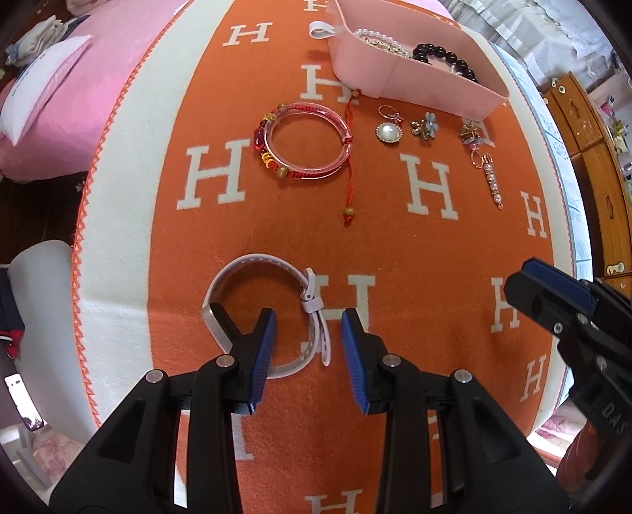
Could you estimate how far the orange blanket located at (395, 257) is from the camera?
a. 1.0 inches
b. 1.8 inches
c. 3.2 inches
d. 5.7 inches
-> d
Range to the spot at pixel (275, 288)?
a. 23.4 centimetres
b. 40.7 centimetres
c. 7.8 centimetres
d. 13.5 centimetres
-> d
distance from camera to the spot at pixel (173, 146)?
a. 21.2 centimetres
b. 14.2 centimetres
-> b
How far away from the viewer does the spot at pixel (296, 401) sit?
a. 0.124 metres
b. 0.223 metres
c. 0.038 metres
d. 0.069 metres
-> a
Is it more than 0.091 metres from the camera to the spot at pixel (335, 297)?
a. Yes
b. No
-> a
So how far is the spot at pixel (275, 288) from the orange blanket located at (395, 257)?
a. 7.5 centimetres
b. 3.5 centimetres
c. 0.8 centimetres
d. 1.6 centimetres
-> a
